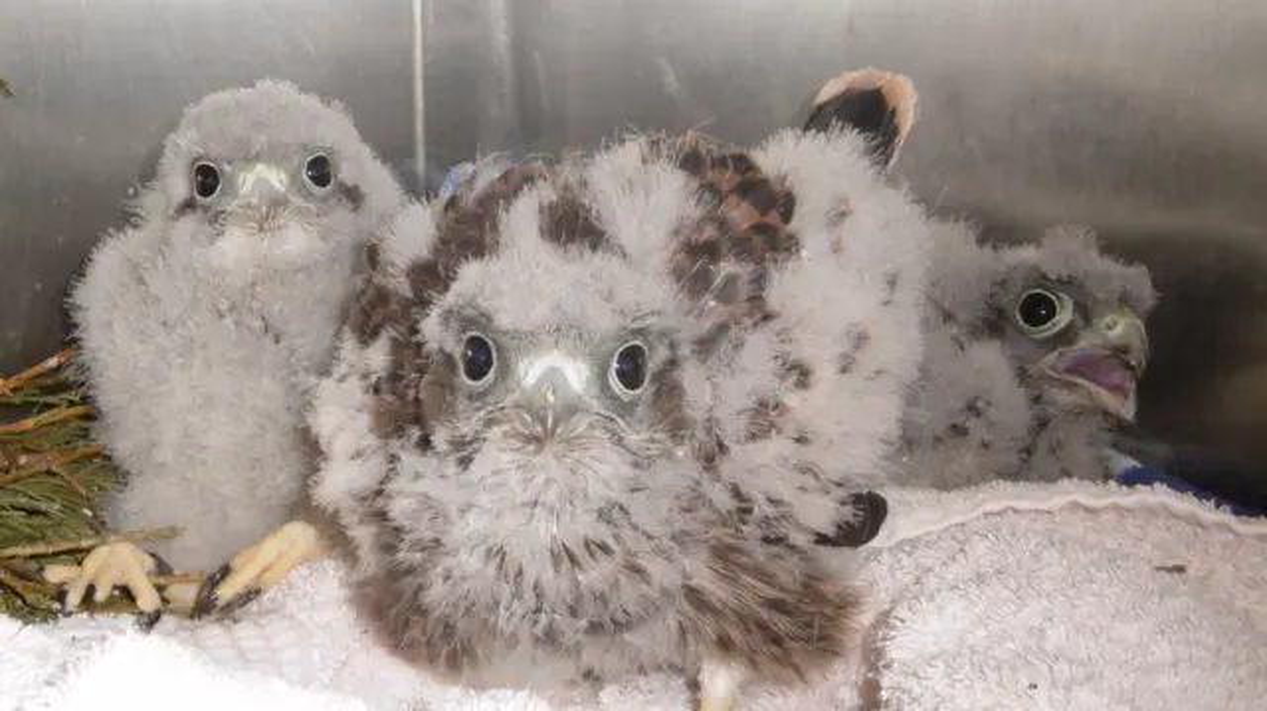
<question>Need to know if the surface at 668,274 is further from the camera than the surface at 769,105.</question>
<answer>no</answer>
<question>Need to know if the surface at 230,591 is further from the camera than the surface at 1109,317.</question>
<answer>no</answer>
<question>Would the gray downy chick at 224,325 be more than 400 mm from the camera in this shot?</question>
<answer>yes</answer>
<question>Between the gray downy chick at 224,325 and the surface at 769,105, how far is it?</question>
<answer>~215 mm</answer>
